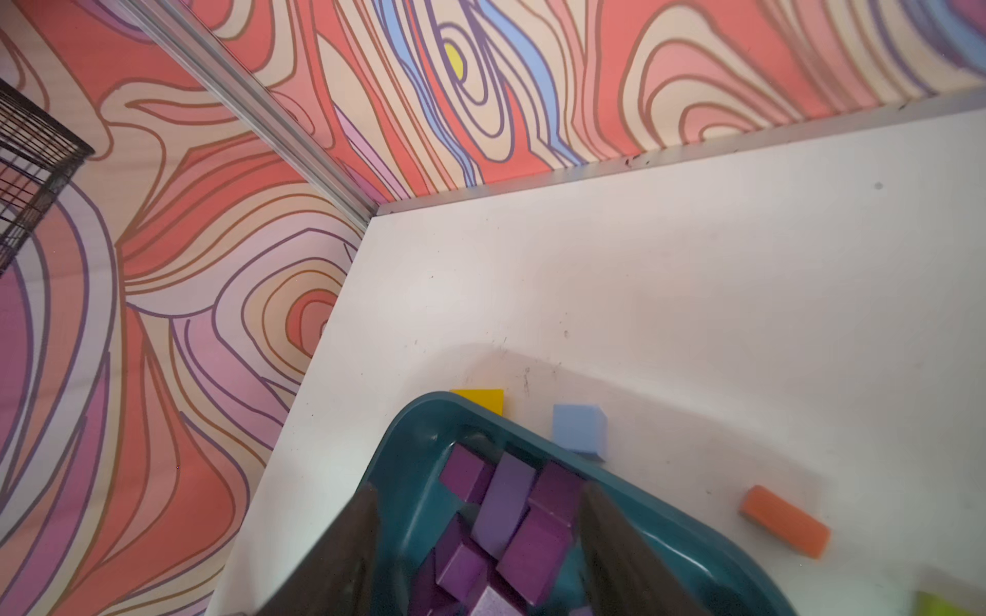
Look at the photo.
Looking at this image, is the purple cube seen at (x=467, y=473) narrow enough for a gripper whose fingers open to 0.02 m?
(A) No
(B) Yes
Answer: A
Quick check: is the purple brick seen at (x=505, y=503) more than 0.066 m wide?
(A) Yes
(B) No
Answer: B
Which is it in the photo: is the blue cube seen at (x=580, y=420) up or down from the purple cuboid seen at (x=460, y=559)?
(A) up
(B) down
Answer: A
